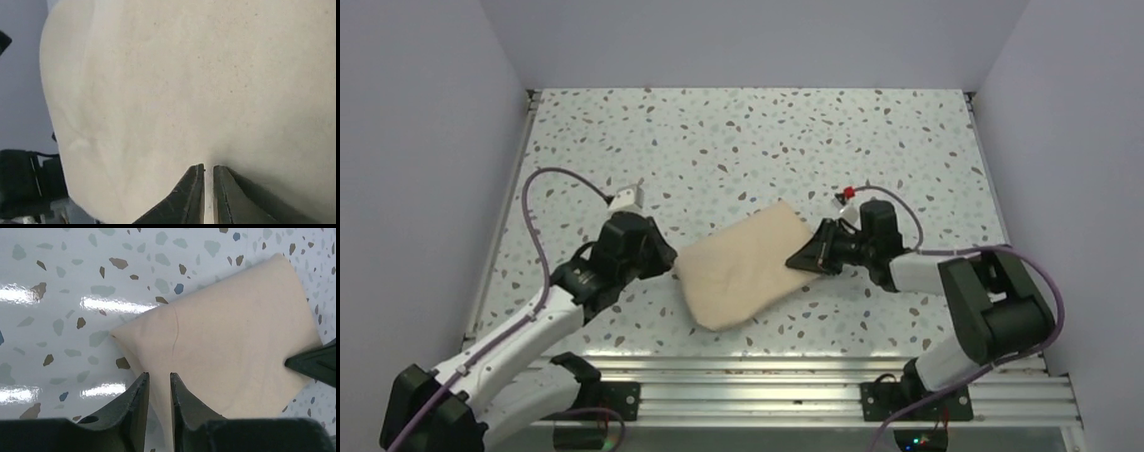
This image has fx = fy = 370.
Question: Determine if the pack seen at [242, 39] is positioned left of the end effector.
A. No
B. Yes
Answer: A

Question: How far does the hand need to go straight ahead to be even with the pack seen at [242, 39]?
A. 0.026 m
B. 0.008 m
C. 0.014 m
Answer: A

